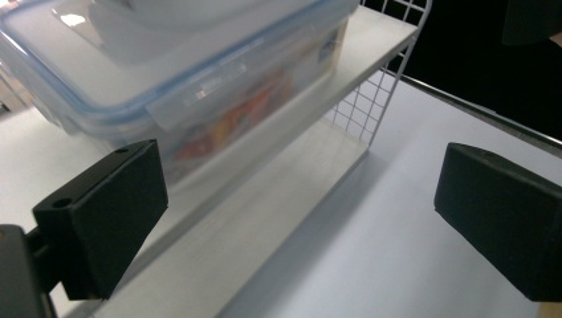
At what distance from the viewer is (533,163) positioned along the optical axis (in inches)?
17.64

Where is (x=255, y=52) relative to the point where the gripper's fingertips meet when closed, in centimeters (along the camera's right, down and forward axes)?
(-2.3, -5.7, 3.7)

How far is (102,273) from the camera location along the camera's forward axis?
6.3 cm

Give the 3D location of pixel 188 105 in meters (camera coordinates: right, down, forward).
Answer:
(-0.041, -0.024, 0.128)

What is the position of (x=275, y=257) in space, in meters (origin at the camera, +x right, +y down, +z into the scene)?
(-0.007, 0.118, 0.344)

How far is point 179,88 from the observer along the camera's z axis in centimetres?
12.5

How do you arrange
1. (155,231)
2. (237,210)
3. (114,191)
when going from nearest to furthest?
1. (114,191)
2. (155,231)
3. (237,210)

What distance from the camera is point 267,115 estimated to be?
0.193m

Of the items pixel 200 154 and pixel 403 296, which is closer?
pixel 200 154

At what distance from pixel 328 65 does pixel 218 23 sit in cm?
9.7

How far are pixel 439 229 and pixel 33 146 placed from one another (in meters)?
0.423

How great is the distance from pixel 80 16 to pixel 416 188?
0.415 metres

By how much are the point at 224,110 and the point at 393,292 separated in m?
0.291

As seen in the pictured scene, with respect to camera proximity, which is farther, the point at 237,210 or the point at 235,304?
the point at 237,210

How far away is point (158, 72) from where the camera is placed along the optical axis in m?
0.130

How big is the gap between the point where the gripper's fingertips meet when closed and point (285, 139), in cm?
8.7

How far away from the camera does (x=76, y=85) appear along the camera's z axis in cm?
12.3

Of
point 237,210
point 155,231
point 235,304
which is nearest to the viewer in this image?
point 155,231

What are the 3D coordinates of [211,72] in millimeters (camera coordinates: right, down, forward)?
(-32, -41, 134)

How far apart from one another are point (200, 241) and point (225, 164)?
0.645ft

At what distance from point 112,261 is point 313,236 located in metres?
0.315

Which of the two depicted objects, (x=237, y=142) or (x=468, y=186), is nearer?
(x=468, y=186)

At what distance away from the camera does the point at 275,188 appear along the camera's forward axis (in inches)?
15.14

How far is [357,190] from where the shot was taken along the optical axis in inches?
15.98

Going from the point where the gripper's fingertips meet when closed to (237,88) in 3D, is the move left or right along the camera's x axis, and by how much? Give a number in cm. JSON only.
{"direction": "left", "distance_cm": 3.2}

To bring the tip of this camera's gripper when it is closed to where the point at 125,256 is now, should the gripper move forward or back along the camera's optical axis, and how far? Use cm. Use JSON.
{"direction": "back", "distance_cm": 4.1}

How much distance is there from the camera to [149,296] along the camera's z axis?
300mm
